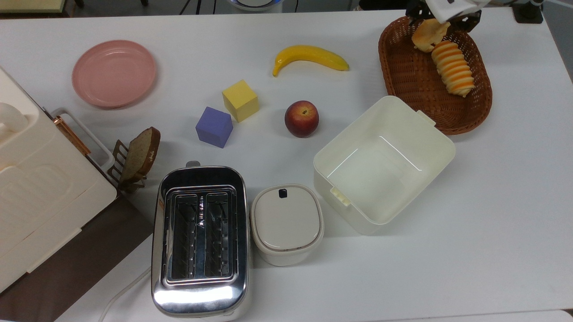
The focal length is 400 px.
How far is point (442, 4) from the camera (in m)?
0.741
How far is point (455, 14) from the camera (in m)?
0.742
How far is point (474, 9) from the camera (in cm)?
75.9
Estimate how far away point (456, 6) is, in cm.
73.7
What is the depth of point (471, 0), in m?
0.729
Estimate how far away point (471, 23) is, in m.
0.863
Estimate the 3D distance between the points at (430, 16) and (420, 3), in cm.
4.3
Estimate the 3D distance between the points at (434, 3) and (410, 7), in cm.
15.0
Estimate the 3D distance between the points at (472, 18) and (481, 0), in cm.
13.9
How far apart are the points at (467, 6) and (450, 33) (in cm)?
19.8
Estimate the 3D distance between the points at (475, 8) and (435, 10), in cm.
7.8
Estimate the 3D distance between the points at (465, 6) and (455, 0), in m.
0.021
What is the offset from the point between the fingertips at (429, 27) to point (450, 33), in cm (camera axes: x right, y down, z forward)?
4.1, 2.1, -1.8
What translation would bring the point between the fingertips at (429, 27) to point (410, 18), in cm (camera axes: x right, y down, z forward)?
-5.3, -1.1, -2.5
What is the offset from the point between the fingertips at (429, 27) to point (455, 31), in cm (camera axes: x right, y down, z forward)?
4.7, 2.0, -3.2
